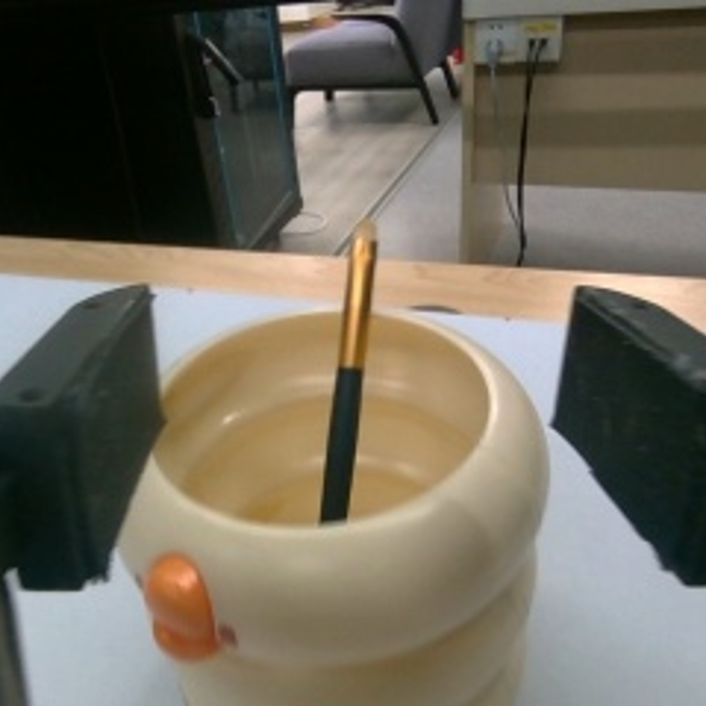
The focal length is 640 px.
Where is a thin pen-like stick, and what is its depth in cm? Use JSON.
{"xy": [336, 498], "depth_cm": 14.2}
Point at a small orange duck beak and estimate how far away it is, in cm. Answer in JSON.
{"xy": [177, 595], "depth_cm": 11.7}
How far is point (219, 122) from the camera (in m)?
1.629
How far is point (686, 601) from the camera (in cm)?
20.2
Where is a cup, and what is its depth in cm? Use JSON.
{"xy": [366, 610], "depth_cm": 11.7}
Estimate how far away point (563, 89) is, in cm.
132.0
